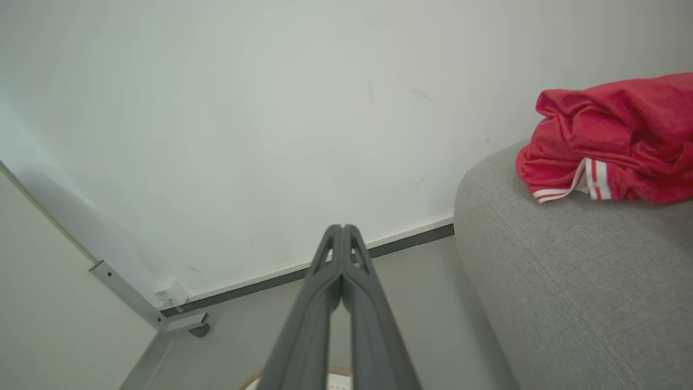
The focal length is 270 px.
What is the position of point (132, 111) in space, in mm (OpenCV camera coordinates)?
(-548, -269, 663)

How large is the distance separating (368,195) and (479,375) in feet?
1.587

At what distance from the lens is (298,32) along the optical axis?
1.831 ft

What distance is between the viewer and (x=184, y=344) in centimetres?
91.2

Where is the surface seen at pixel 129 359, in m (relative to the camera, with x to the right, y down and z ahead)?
(-0.654, 0.436, 0.769)

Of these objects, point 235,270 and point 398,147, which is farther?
point 235,270

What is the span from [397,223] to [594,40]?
609 millimetres

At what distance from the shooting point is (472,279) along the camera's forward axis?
1.536 feet

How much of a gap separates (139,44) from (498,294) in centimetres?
86.5

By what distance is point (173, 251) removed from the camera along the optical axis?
90.2cm

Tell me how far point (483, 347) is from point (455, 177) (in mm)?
414

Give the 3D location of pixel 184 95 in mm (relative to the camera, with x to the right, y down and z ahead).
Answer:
(-393, -295, 637)

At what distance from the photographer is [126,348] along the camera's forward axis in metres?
0.771

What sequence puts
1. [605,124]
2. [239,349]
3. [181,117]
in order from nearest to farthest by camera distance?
[605,124] → [181,117] → [239,349]

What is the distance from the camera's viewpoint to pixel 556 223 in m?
0.268

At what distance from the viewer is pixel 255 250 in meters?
0.882

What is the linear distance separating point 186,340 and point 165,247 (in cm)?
33.8

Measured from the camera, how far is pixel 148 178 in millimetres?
762

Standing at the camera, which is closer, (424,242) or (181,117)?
(181,117)

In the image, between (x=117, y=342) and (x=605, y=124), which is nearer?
(x=605, y=124)

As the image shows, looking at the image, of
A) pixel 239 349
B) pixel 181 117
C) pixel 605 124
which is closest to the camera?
pixel 605 124

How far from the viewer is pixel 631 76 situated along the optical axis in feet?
1.804

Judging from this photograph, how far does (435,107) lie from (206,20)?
1.778 feet
